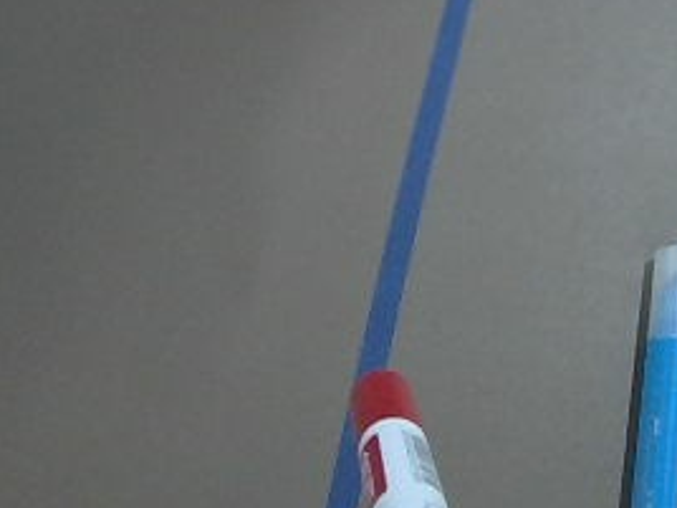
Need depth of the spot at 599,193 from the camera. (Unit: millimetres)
Roughly 438 millimetres.
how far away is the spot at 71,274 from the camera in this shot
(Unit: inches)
Roughly 16.0 inches.
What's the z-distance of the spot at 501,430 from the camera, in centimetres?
Roughly 40.0 centimetres.
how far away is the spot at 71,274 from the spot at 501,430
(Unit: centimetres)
Roughly 15.5 centimetres.
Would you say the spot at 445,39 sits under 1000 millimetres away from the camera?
Yes.
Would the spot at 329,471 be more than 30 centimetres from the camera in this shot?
Yes.
